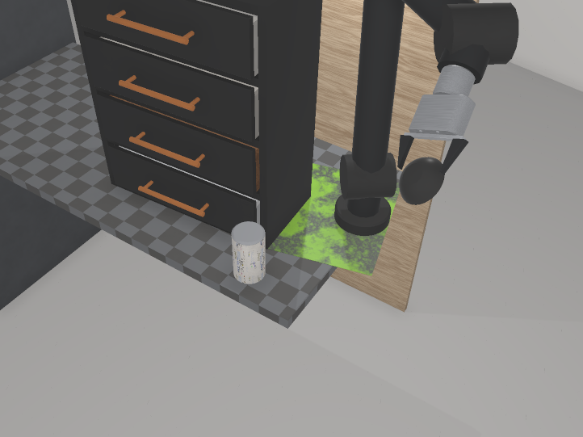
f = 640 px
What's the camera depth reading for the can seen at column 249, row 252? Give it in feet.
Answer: about 4.1 ft
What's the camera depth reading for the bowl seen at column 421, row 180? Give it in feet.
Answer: about 3.2 ft
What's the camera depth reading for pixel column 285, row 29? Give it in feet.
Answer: about 3.6 ft
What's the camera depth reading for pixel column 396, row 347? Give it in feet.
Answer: about 7.0 ft
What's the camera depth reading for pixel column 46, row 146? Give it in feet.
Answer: about 5.3 ft
